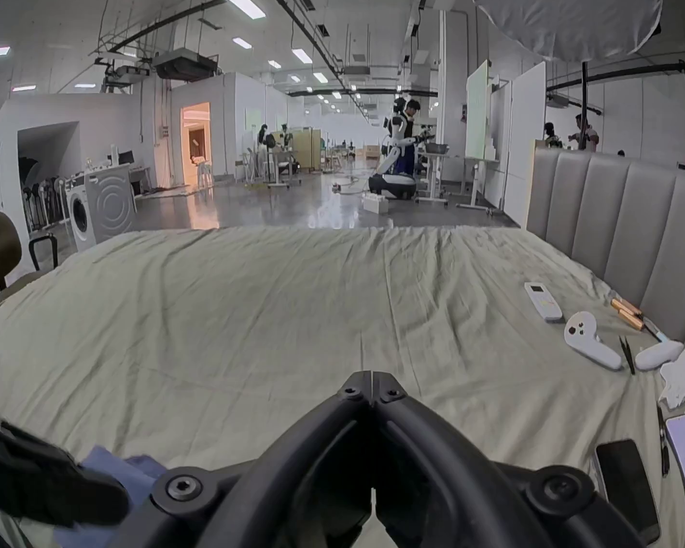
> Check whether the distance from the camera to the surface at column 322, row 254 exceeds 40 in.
no
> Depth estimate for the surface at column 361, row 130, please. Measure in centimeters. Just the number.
643.2
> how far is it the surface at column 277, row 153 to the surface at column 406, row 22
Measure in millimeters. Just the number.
4812
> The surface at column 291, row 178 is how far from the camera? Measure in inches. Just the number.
239.7
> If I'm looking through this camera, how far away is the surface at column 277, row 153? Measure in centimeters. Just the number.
577.3
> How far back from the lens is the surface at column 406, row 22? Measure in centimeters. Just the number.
487.8
